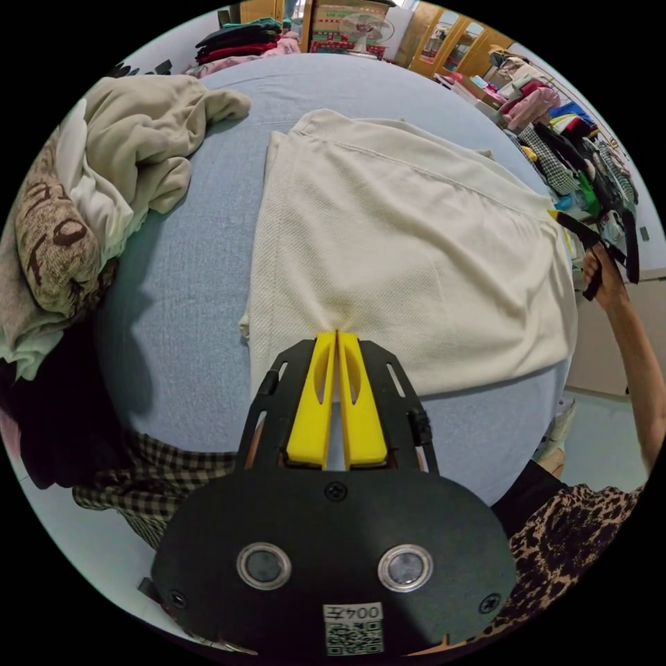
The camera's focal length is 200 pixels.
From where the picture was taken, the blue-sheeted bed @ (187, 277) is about 7.0in away.
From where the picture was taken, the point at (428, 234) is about 7.4in away.
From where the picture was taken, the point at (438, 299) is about 7.3in away.
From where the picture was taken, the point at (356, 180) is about 7.1in away.
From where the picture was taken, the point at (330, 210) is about 7.0in away.
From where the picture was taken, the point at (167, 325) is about 6.9in away.
